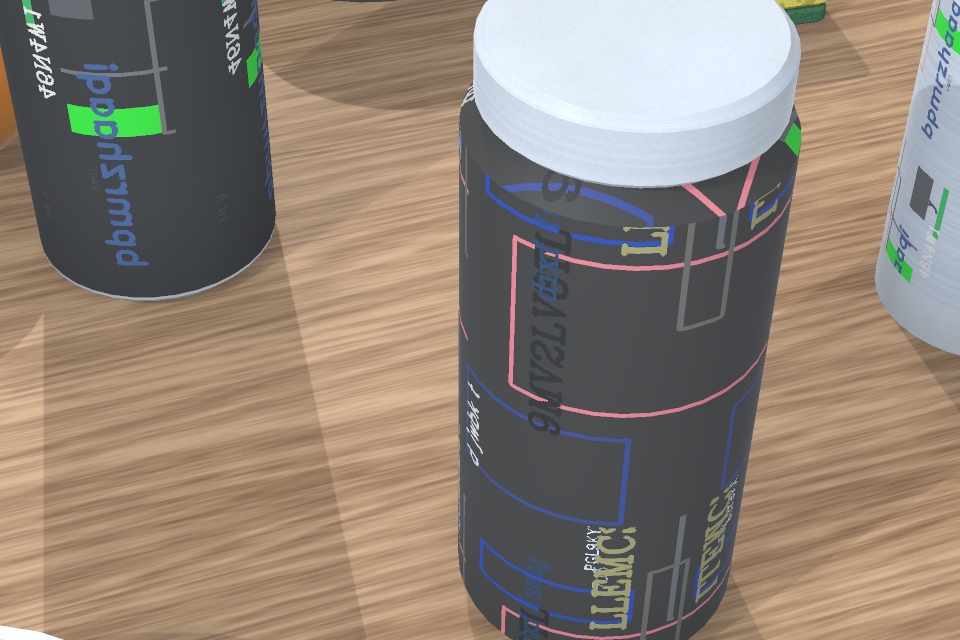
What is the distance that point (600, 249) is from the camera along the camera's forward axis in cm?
30.0

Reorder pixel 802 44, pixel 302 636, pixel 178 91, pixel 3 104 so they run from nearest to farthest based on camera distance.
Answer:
pixel 302 636
pixel 178 91
pixel 3 104
pixel 802 44

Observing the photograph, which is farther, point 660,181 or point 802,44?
point 802,44

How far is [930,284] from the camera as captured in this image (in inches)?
17.84

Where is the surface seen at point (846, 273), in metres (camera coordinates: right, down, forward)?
(0.103, -0.013, 0.485)

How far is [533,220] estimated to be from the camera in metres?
0.302

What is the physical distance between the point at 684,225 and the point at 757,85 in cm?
2.7

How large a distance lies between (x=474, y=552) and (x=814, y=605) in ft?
0.269

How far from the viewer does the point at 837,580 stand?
0.404 metres

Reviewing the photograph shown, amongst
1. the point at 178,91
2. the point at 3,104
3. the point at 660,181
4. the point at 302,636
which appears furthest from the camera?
the point at 3,104

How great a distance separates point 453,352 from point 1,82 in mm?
149

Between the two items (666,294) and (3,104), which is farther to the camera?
(3,104)

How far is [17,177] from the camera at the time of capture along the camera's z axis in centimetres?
51.4

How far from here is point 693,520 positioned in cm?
35.3

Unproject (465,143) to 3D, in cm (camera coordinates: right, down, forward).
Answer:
(-0.3, -3.2, 31.3)

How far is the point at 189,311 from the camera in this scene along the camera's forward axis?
0.471m

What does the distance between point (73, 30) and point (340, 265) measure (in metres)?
0.108

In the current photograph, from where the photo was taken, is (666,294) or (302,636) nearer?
(666,294)

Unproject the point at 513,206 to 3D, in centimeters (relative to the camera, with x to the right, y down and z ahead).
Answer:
(0.6, -2.0, 30.4)

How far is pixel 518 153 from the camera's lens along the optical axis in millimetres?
303

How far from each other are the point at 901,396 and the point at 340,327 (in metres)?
0.149

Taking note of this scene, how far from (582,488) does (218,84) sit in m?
0.157

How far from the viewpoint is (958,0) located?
1.337 ft
